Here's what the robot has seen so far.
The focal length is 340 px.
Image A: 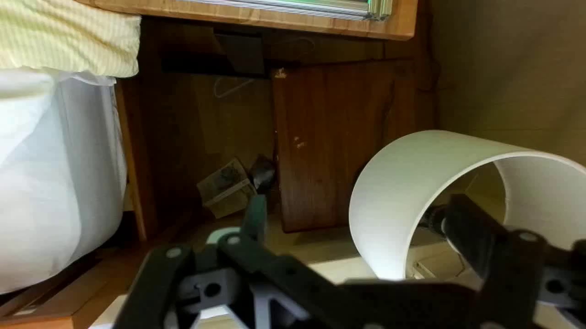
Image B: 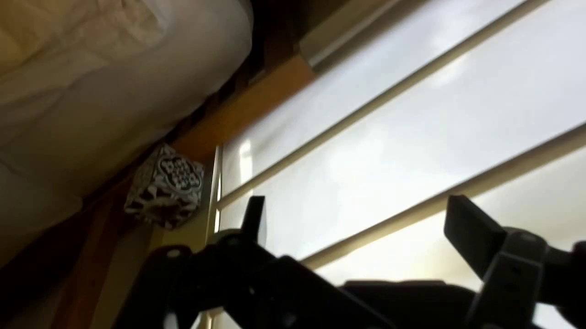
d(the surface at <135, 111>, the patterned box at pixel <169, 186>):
24.1 centimetres.
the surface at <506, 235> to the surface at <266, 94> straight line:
60.5 centimetres.
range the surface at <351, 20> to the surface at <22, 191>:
93.3 centimetres.
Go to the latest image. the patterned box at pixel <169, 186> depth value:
66.5 centimetres.
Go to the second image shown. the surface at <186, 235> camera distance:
70.8 centimetres.
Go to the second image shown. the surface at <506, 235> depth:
12.4 centimetres.
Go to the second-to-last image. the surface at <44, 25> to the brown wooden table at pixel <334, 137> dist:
64.8 centimetres.
